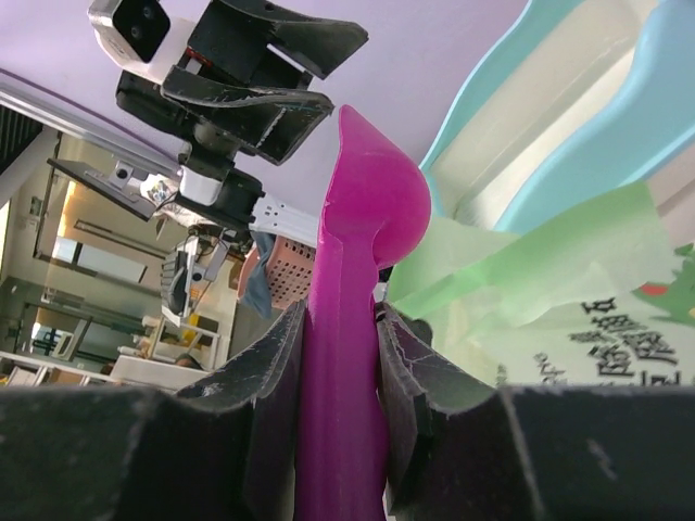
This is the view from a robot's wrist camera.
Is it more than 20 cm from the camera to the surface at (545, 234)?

yes

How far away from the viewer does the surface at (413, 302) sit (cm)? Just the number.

31.9

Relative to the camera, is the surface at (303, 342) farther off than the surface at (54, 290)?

no

